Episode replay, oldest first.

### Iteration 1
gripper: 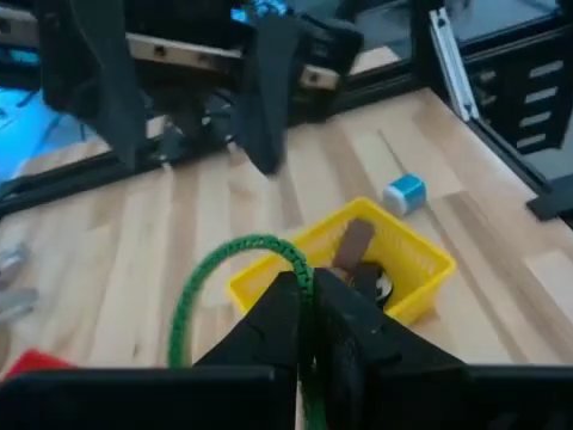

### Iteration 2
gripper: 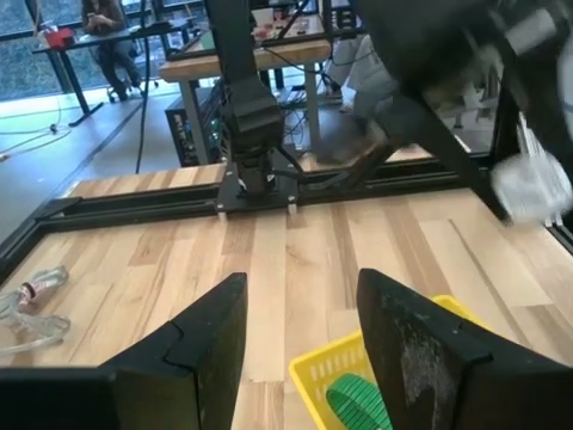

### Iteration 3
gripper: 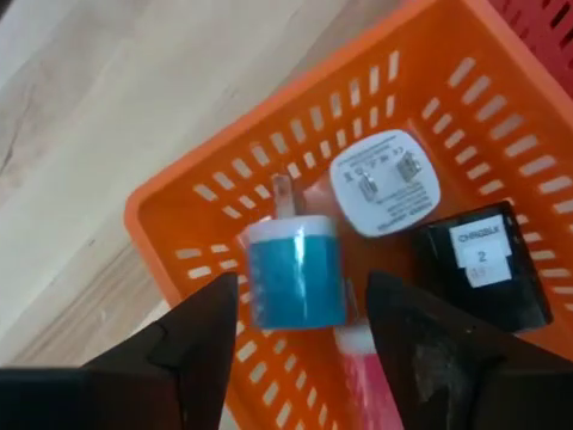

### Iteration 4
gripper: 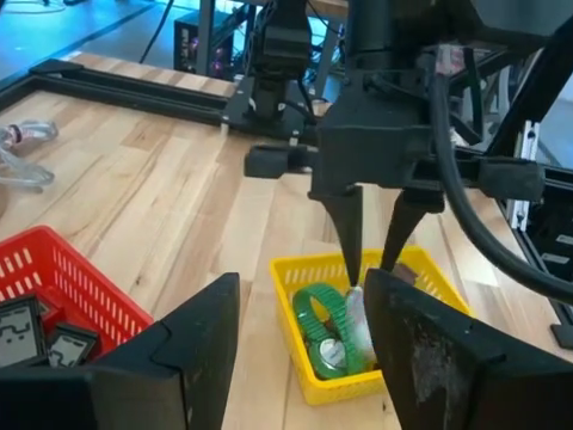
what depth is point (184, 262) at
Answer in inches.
Roughly 14.8 inches
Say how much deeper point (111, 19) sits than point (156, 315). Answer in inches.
Roughly 129.7 inches
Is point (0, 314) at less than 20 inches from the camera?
Yep
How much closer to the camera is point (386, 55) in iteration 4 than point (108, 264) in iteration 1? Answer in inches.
9.7 inches
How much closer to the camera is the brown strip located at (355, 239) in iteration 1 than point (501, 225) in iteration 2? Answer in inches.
5.5 inches
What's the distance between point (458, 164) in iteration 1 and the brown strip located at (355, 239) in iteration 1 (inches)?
Roughly 7.3 inches
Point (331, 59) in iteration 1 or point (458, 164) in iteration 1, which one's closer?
Point (331, 59) in iteration 1
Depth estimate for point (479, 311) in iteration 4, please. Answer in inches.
Roughly 15.6 inches
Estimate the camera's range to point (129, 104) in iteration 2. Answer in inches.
Roughly 173.5 inches
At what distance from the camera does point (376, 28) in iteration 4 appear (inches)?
Roughly 8.9 inches
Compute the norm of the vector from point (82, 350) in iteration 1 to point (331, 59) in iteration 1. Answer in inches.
Roughly 14.6 inches
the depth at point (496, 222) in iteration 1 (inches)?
Roughly 15.0 inches
